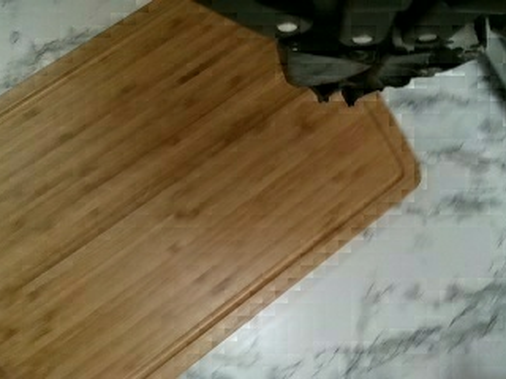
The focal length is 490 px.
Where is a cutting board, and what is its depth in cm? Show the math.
Pixel: (144, 229)
Opposite edges: (65, 56), (236, 328)
Span in pixels = sqrt((236 - 65)**2 + (328 - 56)**2) = 321 px
Physical span ~ 29.6 cm
Distance from the camera = focal length * physical span / span in pixels = 490 * 29.6 / 321 = 45.2 cm
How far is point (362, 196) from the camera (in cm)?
44.8
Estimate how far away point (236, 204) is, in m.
0.439
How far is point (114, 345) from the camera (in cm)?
41.1
